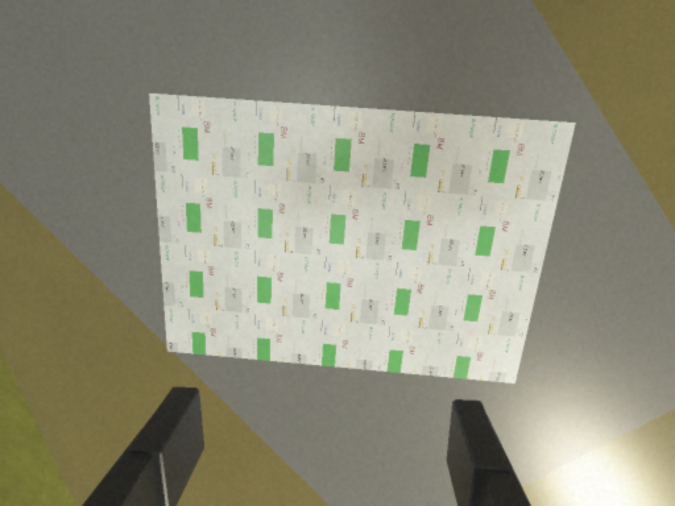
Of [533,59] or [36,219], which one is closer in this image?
[533,59]

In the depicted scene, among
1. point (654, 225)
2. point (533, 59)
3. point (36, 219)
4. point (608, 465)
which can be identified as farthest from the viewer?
point (608, 465)

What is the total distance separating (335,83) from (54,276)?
27.6 centimetres

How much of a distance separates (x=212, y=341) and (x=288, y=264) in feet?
0.32

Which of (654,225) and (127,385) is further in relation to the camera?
(127,385)

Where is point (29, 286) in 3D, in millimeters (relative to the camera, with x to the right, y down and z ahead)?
(-258, 28, 368)

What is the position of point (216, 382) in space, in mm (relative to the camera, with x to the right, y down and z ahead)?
(-106, 114, 386)

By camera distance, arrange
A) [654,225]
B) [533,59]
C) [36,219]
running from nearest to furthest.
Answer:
1. [533,59]
2. [654,225]
3. [36,219]

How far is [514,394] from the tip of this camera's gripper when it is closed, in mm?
280

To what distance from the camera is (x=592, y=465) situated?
390 millimetres

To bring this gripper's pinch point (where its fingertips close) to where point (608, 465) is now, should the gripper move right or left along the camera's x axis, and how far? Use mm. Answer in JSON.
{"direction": "right", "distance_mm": 245}

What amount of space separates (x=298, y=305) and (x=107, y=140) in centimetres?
18.9

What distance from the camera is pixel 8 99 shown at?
1.044ft

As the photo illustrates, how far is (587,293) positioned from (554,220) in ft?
0.22

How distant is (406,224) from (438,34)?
129 mm

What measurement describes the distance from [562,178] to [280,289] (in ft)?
0.74

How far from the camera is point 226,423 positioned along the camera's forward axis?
401 millimetres

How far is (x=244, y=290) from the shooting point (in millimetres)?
355

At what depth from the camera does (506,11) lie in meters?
0.28

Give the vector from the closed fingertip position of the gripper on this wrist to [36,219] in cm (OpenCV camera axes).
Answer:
(-23.4, -8.4, 20.2)

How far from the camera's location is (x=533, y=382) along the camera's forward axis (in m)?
0.37

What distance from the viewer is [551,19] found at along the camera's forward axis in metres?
0.28

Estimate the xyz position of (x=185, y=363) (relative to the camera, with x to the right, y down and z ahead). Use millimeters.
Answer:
(-133, 96, 382)

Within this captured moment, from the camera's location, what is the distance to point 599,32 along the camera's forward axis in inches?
11.08

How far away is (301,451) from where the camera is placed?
1.328 ft

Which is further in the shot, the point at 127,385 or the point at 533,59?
the point at 127,385

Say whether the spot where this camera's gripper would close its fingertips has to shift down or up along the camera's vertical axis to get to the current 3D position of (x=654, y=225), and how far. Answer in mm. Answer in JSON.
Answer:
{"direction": "up", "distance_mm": 77}
